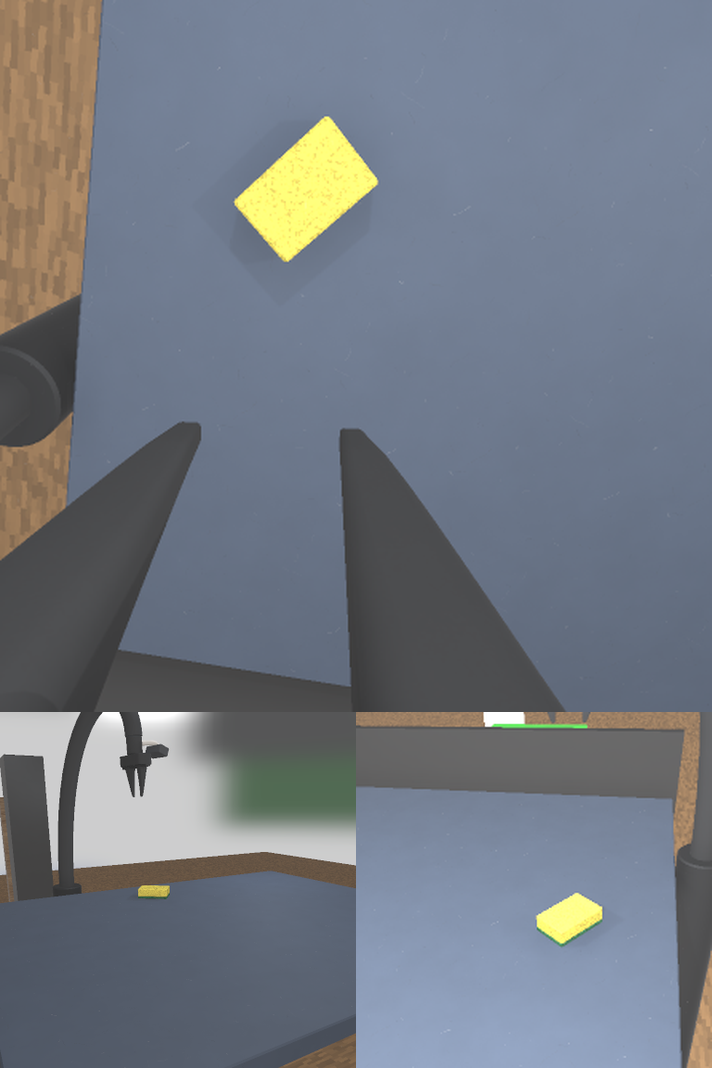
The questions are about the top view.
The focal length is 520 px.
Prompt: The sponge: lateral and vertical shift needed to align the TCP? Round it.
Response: 0 cm to the right, 4 cm up

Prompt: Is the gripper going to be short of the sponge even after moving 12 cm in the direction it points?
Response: yes

